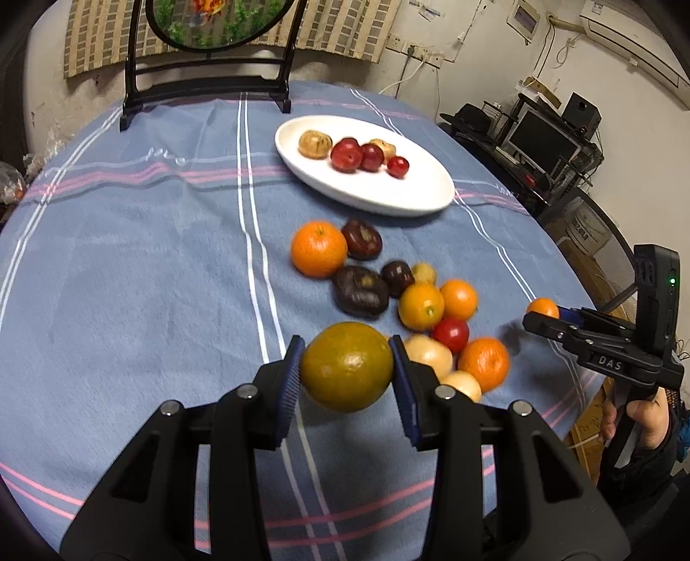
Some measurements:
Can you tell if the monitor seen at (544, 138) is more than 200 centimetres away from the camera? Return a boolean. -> False
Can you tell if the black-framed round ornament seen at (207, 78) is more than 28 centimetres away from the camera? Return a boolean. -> True
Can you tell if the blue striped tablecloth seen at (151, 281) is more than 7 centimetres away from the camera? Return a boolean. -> True
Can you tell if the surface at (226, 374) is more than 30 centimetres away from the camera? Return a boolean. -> False
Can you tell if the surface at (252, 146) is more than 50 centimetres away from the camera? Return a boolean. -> False
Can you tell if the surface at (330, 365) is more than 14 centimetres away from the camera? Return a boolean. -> False
